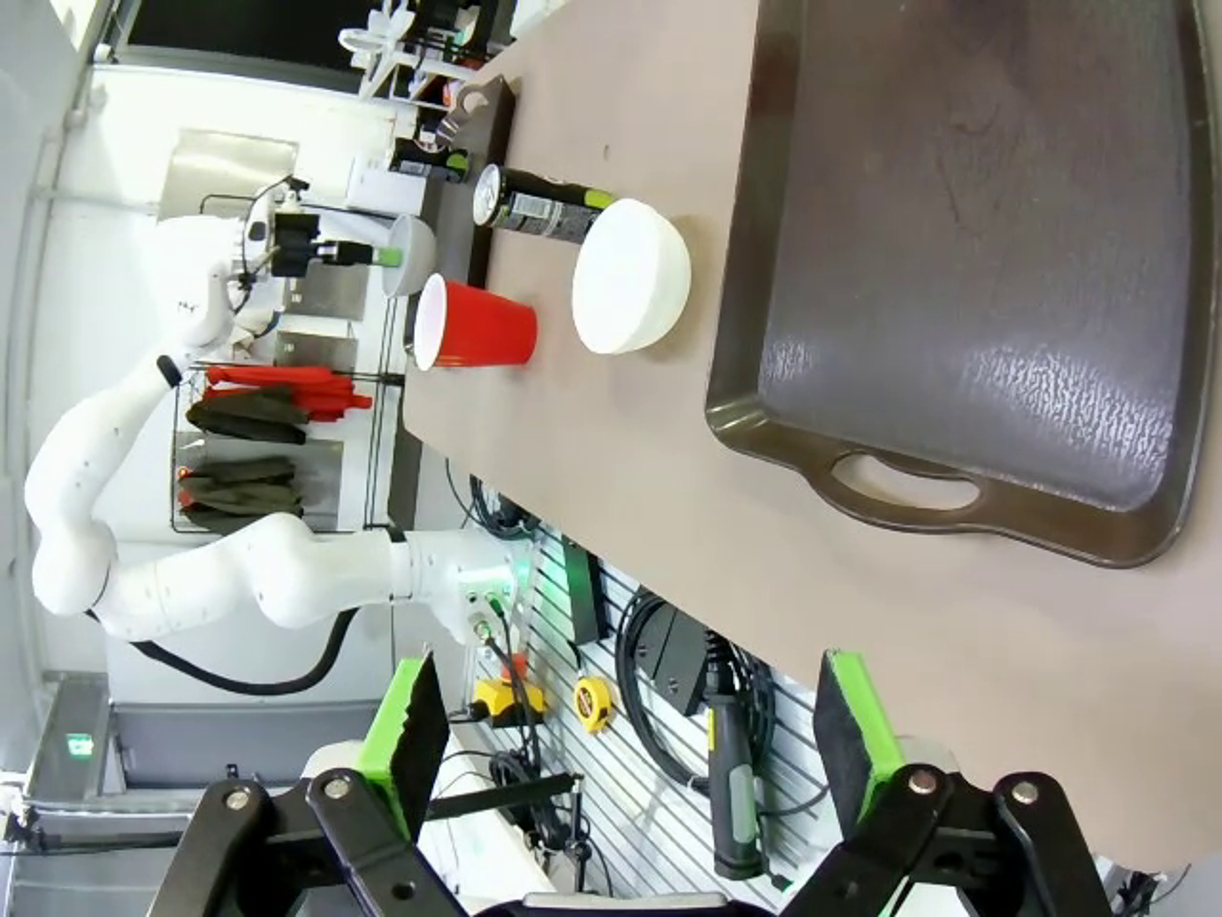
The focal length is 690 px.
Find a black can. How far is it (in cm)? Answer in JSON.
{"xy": [520, 201], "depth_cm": 52.8}
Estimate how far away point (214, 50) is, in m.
3.00
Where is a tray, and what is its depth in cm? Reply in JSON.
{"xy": [969, 291], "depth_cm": 29.2}
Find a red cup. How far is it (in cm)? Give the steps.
Location: (468, 325)
Edge pixels: (474, 289), (474, 365)
Apparent span = 365 - 289 = 76 px
True span ≈ 7.7 cm
Distance from the camera = focal length · true span / apparent span = 690 · 7.7 / 76 = 69.9 cm
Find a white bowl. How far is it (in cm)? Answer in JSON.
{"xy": [634, 262], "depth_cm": 45.9}
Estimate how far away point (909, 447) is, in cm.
32.4
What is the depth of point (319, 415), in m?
3.92
